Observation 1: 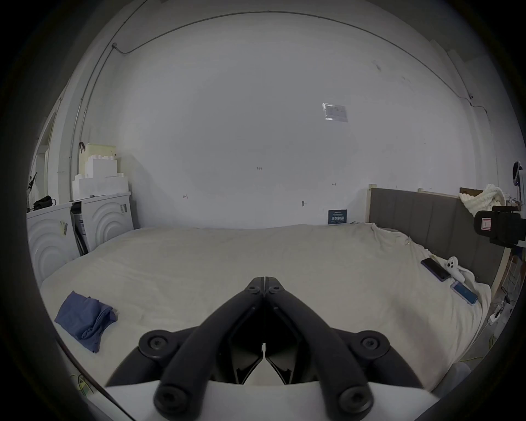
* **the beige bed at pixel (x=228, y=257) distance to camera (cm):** 69.5
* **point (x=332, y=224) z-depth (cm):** 123.6
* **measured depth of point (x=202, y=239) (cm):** 91.4
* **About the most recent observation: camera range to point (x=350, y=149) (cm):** 112.4
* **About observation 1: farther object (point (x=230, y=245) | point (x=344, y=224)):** point (x=344, y=224)
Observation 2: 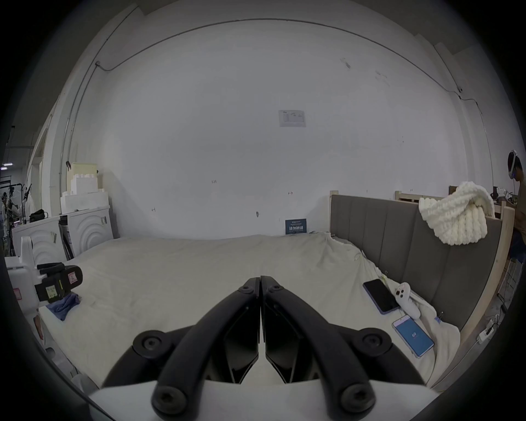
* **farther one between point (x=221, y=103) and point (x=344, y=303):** point (x=221, y=103)
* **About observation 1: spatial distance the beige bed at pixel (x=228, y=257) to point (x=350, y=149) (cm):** 123.8
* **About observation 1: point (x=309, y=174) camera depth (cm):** 117.3
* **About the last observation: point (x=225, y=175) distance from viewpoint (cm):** 120.6
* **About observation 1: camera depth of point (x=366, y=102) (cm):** 102.7
